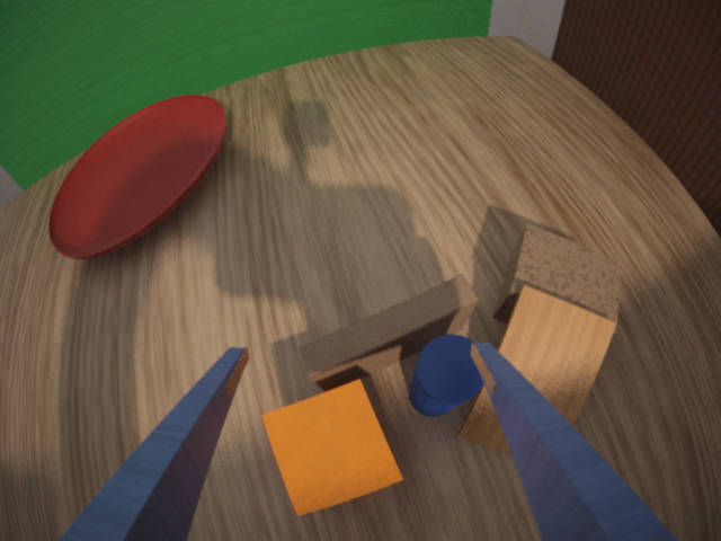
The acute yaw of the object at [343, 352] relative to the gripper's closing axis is 23°.
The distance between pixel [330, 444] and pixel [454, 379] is 6 cm.
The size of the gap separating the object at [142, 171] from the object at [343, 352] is 19 cm.
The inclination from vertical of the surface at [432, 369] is 90°.
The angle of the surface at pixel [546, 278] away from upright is 90°.
